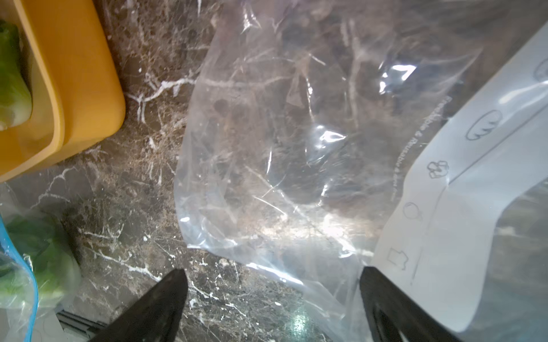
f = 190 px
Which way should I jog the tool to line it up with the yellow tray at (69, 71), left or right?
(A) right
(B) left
(B)
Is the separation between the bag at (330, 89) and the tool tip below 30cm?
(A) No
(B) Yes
(B)
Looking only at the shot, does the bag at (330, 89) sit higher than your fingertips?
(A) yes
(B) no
(A)
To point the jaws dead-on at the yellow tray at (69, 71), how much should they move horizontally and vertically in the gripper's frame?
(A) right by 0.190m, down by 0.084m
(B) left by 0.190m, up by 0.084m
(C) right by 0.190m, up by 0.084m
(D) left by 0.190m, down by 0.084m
(B)
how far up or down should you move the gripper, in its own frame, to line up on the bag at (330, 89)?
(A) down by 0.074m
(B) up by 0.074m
(B)
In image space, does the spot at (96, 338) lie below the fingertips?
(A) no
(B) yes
(B)
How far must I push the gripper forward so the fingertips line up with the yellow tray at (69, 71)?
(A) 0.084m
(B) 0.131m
(B)
